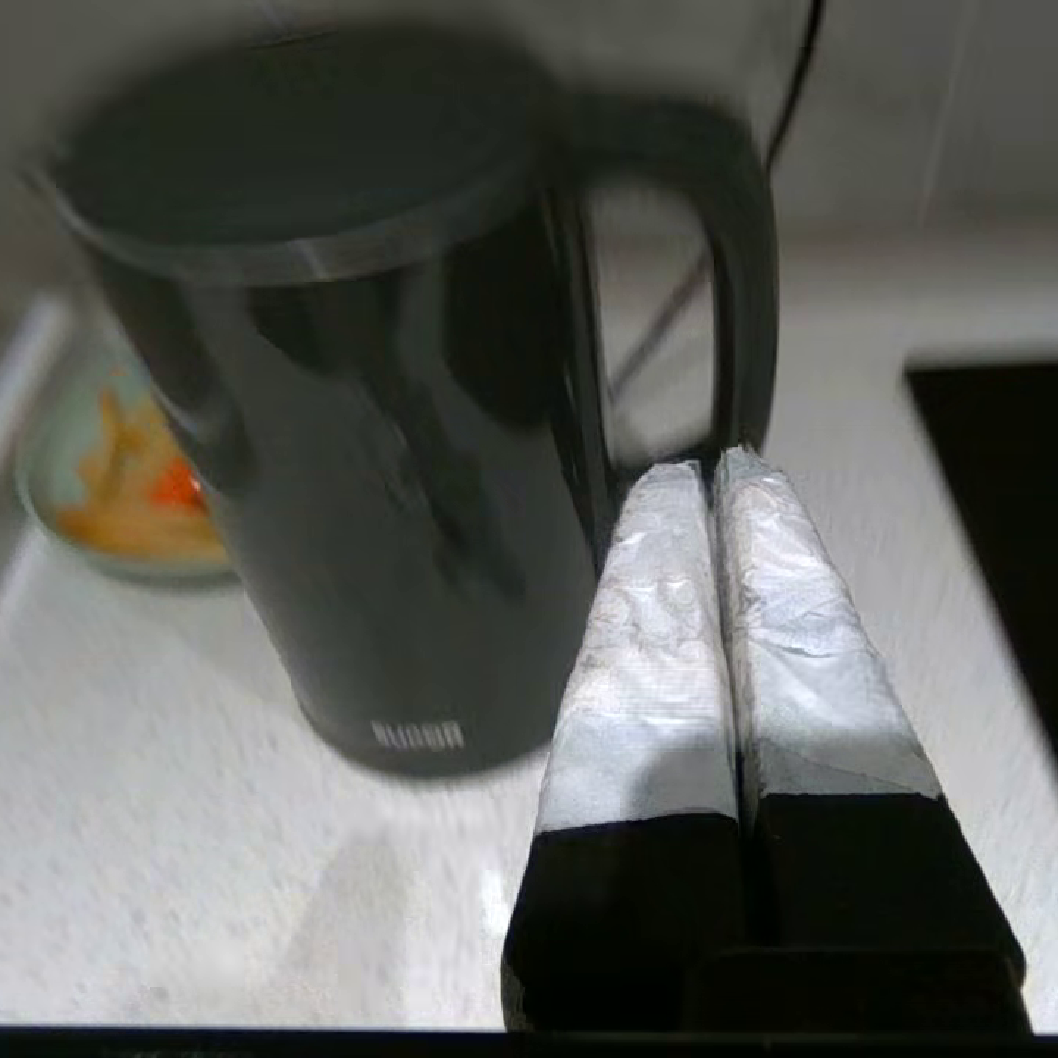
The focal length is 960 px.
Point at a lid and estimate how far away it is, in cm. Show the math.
Pixel: (309, 156)
Edges: (58, 197), (537, 121)
Apparent size = √((537 − 58)² + (197 − 121)²) = 485 px
Actual size ≈ 11.0 cm
Distance from the camera = focal length × actual size / apparent size = 960 × 11.0 / 485 = 21.8 cm
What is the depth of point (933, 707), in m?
0.402
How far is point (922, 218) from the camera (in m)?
0.545
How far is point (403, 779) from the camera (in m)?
0.385
